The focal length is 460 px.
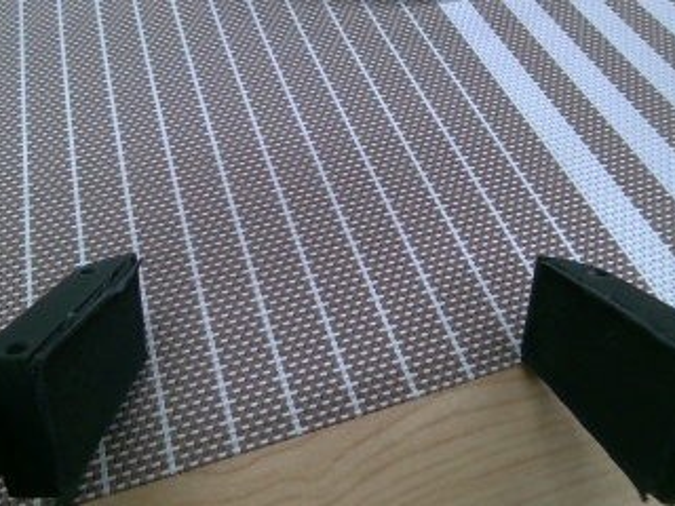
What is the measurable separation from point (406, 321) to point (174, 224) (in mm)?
61

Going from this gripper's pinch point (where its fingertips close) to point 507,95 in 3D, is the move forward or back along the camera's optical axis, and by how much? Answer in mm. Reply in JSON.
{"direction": "forward", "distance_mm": 29}

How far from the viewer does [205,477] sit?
8.7 centimetres

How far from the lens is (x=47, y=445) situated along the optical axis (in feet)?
0.19

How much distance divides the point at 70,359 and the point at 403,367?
0.07 m

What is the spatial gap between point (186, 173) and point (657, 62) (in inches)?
5.97

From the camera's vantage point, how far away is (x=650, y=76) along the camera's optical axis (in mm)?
152

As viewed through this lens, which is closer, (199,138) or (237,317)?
(237,317)

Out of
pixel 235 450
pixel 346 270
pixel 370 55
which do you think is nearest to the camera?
pixel 235 450

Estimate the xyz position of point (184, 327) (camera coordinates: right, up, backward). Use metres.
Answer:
(-0.035, -0.017, -0.100)

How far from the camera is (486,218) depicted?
12.1 cm

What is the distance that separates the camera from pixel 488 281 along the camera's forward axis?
113 mm

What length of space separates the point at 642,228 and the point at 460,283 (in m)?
0.05

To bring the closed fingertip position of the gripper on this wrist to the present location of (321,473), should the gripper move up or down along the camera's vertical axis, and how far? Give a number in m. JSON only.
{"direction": "down", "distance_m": 0.036}

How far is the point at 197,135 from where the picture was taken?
0.415ft

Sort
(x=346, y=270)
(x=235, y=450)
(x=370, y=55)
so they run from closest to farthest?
1. (x=235, y=450)
2. (x=346, y=270)
3. (x=370, y=55)

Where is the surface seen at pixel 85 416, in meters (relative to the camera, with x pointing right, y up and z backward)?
(-0.038, -0.024, -0.065)

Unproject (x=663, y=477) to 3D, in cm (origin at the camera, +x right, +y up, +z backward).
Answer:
(4.4, -3.0, -6.6)

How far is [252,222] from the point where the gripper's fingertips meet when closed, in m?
0.03

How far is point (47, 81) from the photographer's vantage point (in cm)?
13.2

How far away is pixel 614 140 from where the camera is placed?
13.8 cm

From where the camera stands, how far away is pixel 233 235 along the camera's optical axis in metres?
0.11

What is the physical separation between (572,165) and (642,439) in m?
0.08

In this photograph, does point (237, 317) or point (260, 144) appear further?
point (260, 144)

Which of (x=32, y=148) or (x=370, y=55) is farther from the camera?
(x=370, y=55)

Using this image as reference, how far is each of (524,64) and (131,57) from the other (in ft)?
0.41

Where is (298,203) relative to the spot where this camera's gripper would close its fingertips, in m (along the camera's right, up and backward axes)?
(-0.009, 0.020, -0.005)
